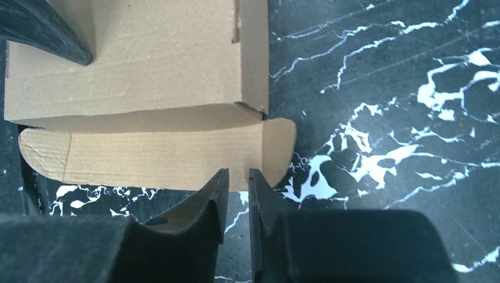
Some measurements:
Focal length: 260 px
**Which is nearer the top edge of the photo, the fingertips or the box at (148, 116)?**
The box at (148, 116) is closer to the top edge than the fingertips.

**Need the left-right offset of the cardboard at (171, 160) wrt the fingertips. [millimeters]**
Looks like 51 mm left.

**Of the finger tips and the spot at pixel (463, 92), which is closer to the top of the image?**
The spot at pixel (463, 92) is nearer the top of the image than the finger tips.

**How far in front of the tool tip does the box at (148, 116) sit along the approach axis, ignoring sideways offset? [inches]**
I'd say 1.2 in.

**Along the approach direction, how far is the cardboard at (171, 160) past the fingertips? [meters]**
0.032 m from the fingertips.

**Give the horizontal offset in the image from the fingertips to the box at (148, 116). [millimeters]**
54 mm left, roughly.

